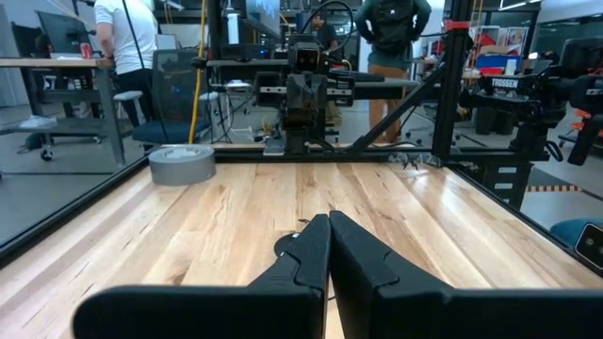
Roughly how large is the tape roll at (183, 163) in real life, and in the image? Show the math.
Physical size ≈ 13.3 cm
Edges: (151, 168), (214, 161)
Apparent size = sqrt((214 - 151)^2 + (168 - 161)^2) = 63 px
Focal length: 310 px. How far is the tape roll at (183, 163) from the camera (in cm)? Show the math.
Distance = focal length * physical size / apparent size = 310 * 13.3 / 63 = 65.4 cm
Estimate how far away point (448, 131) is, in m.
0.78
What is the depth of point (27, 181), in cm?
236.5
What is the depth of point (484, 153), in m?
0.81
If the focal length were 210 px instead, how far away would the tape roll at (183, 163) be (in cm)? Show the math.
Distance = focal length * physical size / apparent size = 210 * 13.3 / 63 = 44.3 cm
